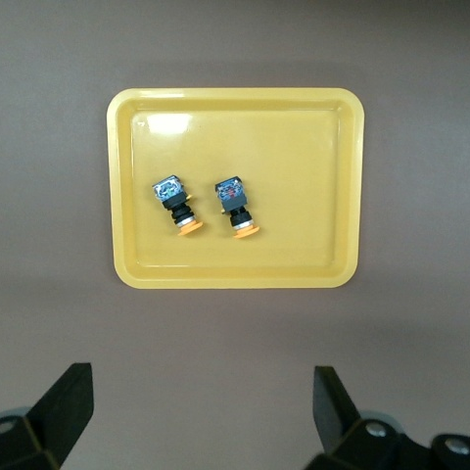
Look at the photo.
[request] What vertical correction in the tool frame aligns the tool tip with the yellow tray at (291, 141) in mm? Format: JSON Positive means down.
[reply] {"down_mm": -148}
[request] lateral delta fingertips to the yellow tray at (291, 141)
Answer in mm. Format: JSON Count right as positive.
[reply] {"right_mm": 96}
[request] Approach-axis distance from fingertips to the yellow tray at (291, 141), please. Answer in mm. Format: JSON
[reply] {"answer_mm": 375}
